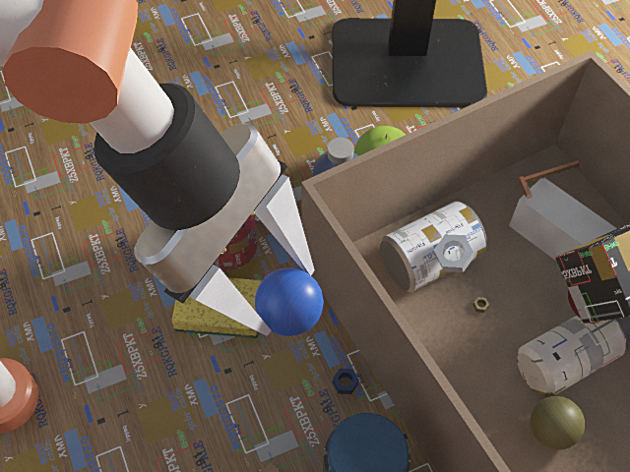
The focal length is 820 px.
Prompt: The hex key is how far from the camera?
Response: Roughly 1.008m.

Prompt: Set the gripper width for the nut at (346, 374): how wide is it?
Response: 0.028m, roughly.

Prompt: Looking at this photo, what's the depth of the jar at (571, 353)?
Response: 0.895m or so.

